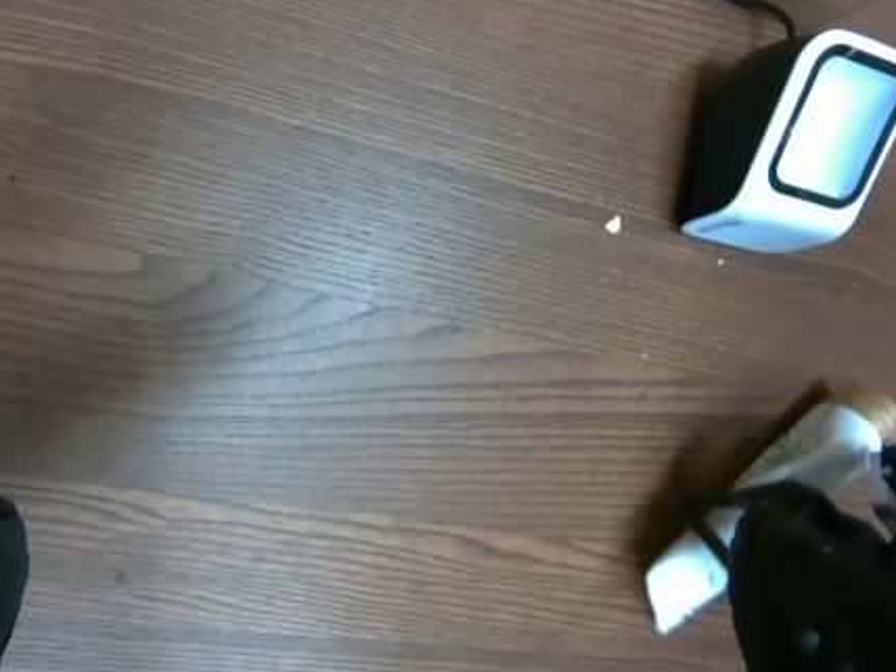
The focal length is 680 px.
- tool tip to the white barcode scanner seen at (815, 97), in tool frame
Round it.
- Go 25 cm to the right, 1 cm up and 32 cm forward.
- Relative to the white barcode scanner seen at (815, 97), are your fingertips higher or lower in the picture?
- In the picture, the fingertips appear lower than the white barcode scanner seen at (815, 97).
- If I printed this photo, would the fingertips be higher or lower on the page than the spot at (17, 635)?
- In the photo, the fingertips appear higher than the spot at (17, 635).
